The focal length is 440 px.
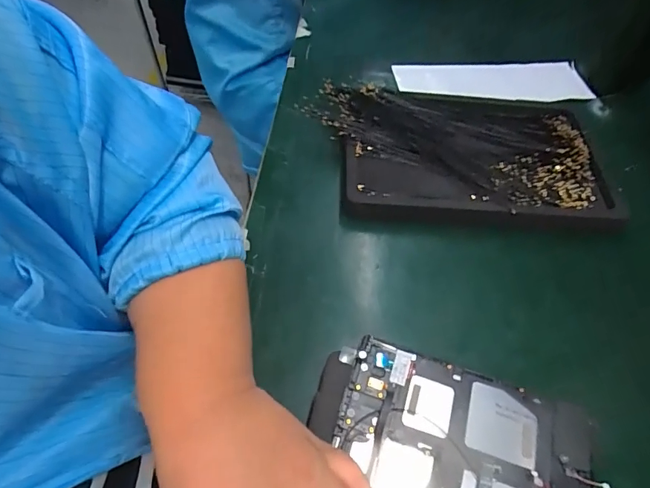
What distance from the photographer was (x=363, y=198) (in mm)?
376

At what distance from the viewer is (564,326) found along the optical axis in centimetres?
33.7

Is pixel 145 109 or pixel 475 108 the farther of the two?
pixel 475 108

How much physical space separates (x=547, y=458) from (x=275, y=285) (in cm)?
21.2

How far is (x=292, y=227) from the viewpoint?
37.4 cm

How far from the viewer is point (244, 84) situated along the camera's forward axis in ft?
2.62

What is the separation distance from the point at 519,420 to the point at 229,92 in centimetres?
72.8

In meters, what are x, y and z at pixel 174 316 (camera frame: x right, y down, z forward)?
(-0.080, 0.038, 0.231)

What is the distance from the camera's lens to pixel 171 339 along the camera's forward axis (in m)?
0.23

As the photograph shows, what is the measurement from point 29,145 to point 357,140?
0.28m

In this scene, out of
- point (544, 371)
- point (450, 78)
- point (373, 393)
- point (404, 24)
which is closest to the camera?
point (373, 393)

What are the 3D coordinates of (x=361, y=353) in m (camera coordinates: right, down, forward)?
(0.024, 0.072, 0.289)

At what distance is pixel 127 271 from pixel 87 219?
36 mm

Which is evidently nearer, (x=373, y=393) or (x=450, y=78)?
(x=373, y=393)

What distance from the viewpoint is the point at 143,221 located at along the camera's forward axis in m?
0.24

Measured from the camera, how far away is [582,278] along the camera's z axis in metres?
0.36

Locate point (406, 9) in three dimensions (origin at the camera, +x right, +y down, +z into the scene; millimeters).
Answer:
(129, -369, 691)

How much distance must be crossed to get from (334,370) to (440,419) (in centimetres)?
7.2

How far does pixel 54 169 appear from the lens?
194 millimetres

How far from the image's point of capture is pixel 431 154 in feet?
1.34

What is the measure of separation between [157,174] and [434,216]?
0.736ft

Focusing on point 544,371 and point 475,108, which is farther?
point 475,108

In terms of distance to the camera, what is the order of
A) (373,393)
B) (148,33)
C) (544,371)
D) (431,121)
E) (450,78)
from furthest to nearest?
(148,33) > (450,78) > (431,121) > (544,371) > (373,393)
